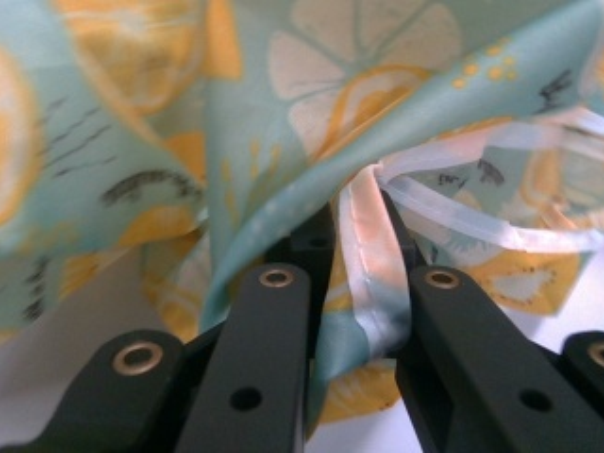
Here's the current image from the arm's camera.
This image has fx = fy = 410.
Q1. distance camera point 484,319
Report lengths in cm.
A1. Roughly 6.4 cm.

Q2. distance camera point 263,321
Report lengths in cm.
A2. Roughly 6.5 cm.

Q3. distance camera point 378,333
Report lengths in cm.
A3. Roughly 7.4 cm.

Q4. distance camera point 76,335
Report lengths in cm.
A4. Roughly 15.3 cm.

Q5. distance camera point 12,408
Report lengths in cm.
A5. Roughly 14.0 cm.

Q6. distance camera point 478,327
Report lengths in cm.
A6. Roughly 6.2 cm.

